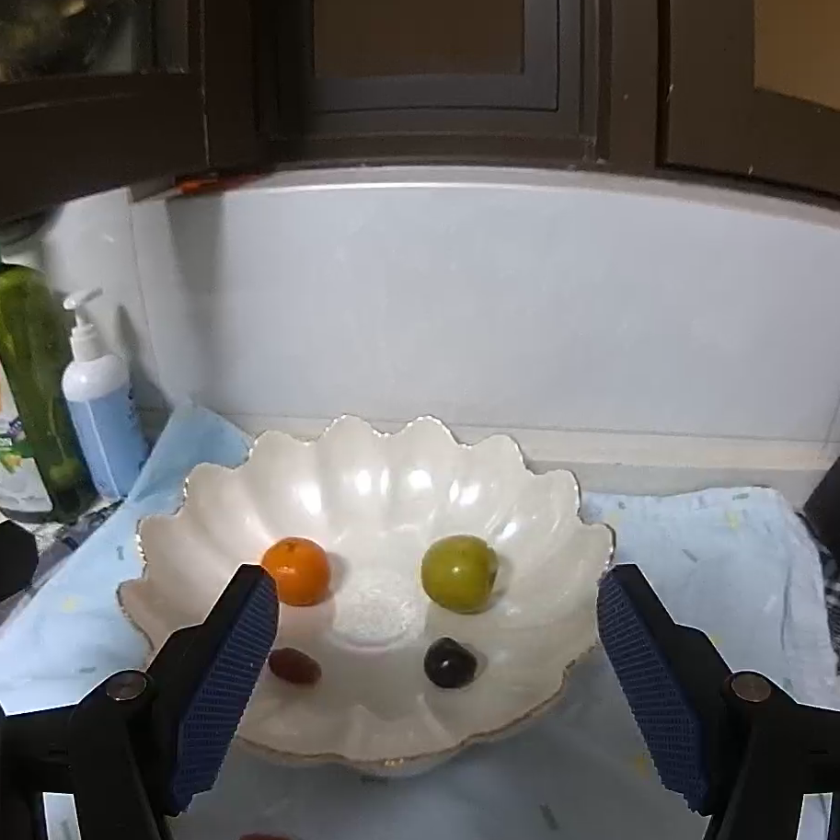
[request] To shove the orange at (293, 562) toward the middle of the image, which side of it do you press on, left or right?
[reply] left
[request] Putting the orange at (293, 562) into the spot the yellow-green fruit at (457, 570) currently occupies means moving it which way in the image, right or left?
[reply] right
